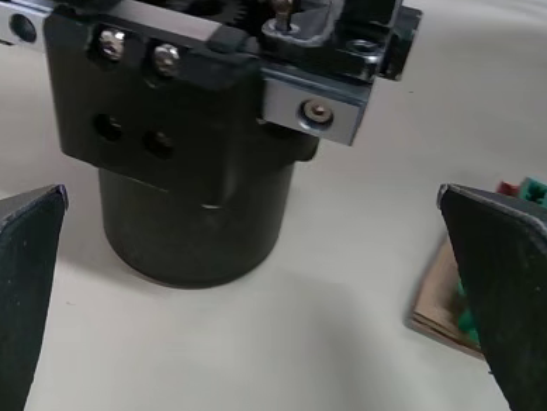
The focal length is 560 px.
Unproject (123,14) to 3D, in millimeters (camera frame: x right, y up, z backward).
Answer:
(-26, 34, -93)

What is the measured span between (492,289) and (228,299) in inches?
2.53

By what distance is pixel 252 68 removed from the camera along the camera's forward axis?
88 mm

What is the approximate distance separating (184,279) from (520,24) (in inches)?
8.48

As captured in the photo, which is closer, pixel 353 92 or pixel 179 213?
pixel 353 92

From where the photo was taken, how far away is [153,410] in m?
0.112

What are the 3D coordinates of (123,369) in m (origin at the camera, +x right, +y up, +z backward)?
(-0.032, -0.035, -0.117)

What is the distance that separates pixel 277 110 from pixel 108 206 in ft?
0.178

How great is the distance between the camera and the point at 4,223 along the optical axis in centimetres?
7.5

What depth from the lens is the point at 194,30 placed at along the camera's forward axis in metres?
0.092

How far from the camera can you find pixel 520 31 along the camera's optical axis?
10.22 inches

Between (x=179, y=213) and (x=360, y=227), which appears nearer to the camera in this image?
(x=179, y=213)

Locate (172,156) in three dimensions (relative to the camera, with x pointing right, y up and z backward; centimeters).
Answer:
(-1.9, 0.9, -10.0)

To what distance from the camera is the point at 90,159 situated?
106 mm

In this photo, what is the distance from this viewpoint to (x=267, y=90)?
92 mm

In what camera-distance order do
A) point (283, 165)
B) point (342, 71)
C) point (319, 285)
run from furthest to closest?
point (319, 285) > point (283, 165) > point (342, 71)

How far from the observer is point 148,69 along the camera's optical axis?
0.297 ft

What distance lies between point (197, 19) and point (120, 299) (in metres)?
0.069

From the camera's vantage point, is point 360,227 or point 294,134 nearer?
point 294,134

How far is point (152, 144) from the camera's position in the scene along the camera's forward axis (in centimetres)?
10.0

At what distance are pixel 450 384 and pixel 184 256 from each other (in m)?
0.064

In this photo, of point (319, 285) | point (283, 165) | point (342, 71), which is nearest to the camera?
point (342, 71)

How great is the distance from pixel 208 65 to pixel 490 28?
0.211 m
